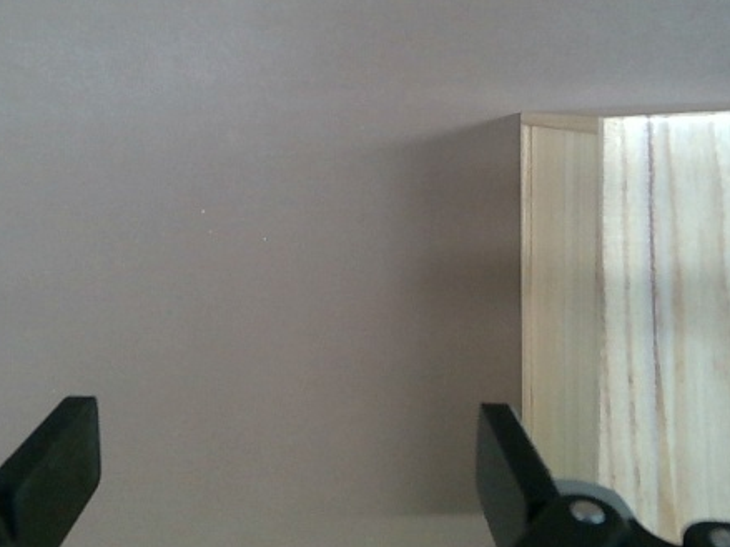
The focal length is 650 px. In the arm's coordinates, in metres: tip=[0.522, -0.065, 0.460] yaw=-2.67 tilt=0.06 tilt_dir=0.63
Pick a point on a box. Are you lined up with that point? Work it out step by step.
Box: pixel (690, 323)
Spot straight below the gripper: (346, 213)
Offset right in the picture: about 0.227 m
Offset up in the picture: about -0.046 m
Picture right, in the arm's axes = (cos(yaw), sin(yaw)) = (cos(-2.67), sin(-2.67)) = (-0.891, -0.454)
Picture up, in the arm's axes = (-sin(yaw), cos(yaw)) = (0.454, -0.891)
Move = offset right * picture right + offset up * picture up = 0.227 * (-0.891, -0.454) + (-0.046) * (0.454, -0.891) = (-0.223, -0.062) m
New position = tip + move = (0.522, -0.065) + (-0.223, -0.062) = (0.299, -0.127) m
Distance to move = sqrt((-0.223)^2 + (-0.062)^2) = 0.231 m
Lined up (within 0.02 m)? 0.231 >= 0.02, so no
